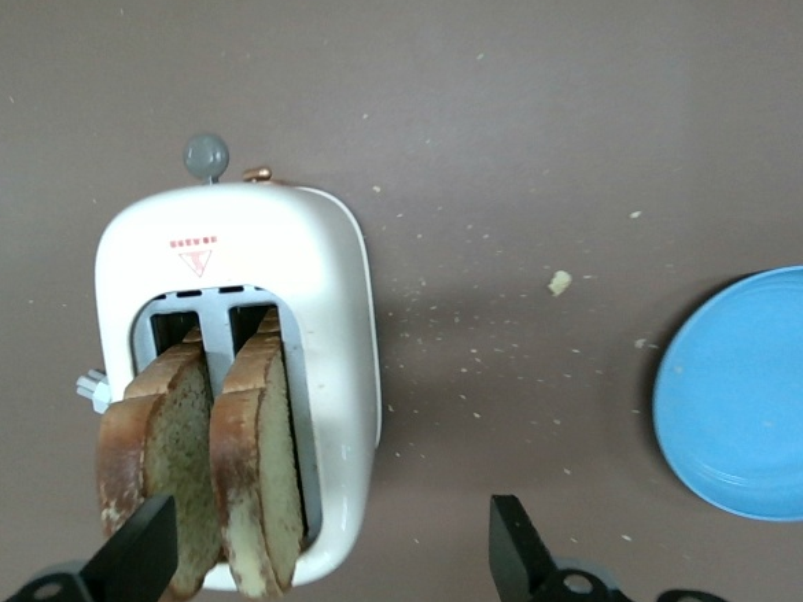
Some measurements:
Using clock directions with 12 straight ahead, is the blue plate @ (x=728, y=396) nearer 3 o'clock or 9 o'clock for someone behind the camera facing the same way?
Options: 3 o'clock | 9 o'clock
3 o'clock
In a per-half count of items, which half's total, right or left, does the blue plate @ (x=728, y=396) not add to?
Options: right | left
left
